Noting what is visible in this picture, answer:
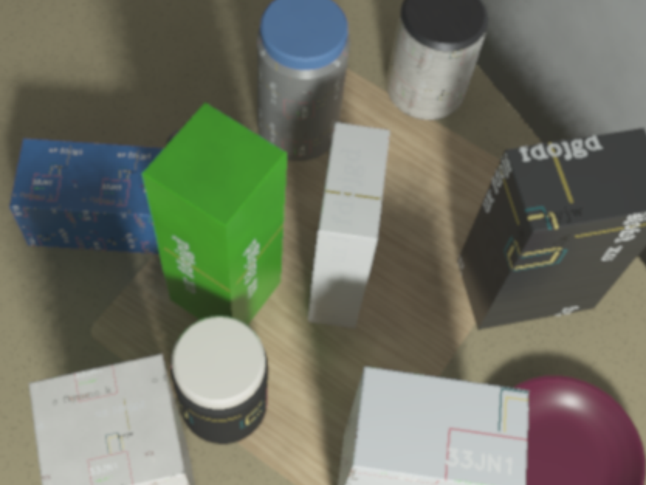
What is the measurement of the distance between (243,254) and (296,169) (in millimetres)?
209

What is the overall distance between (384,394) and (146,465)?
0.517ft

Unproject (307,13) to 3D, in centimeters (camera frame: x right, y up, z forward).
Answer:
(-1.2, 17.7, 74.9)

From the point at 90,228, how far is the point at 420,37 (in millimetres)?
311

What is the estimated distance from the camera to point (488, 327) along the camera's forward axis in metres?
0.80

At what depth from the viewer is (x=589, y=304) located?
31.63 inches

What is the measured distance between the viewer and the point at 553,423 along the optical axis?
2.519ft

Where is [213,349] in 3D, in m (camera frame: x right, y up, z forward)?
(-0.076, -0.074, 0.668)

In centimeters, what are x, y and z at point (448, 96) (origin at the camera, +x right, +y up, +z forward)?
(11.1, 12.9, 85.8)

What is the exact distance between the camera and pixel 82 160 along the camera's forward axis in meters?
0.77

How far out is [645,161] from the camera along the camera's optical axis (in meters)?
0.67

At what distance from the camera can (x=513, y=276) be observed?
706 mm

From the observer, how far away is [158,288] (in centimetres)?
80.3

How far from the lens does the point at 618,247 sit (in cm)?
69.8

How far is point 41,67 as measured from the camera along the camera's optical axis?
893 millimetres
